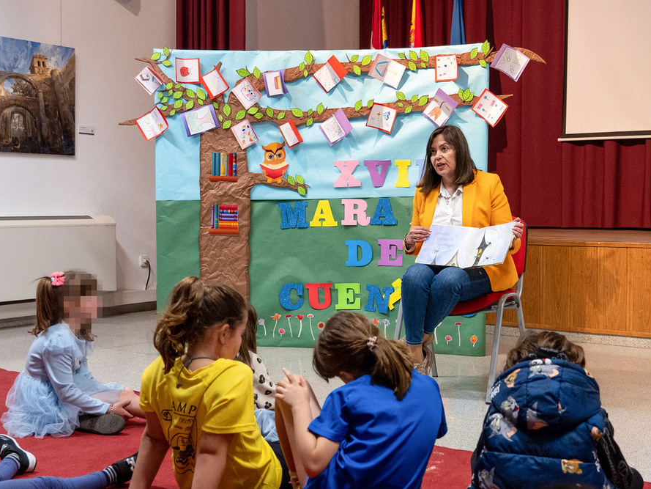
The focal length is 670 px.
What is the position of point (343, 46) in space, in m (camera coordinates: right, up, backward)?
(0.15, 1.70, -5.74)

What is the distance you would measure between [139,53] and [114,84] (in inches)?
12.6

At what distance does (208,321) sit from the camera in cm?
130

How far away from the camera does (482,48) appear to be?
10.1 feet

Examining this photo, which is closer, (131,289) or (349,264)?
(349,264)

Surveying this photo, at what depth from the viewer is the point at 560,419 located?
1.14m

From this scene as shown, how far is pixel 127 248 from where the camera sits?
4.79m

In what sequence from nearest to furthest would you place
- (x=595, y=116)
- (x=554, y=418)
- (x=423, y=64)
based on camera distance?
(x=554, y=418)
(x=423, y=64)
(x=595, y=116)

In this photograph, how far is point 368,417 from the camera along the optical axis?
3.69 feet

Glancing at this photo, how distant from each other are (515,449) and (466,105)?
2.22m

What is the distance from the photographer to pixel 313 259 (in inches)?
132

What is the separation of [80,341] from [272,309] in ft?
4.69

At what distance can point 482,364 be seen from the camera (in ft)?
10.1

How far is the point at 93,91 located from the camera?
15.0 ft

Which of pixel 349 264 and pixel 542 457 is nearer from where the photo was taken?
pixel 542 457

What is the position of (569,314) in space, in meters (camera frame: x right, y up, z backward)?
(1.34, -0.38, -3.68)

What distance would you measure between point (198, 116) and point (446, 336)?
1660 mm

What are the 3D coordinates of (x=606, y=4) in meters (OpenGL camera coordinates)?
(1.78, 1.52, -4.22)

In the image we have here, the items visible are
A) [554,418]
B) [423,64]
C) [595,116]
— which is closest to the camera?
[554,418]

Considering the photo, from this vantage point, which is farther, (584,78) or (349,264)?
(584,78)

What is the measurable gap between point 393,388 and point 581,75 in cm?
381

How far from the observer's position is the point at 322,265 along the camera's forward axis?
335 cm

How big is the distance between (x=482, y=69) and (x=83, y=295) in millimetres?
2072
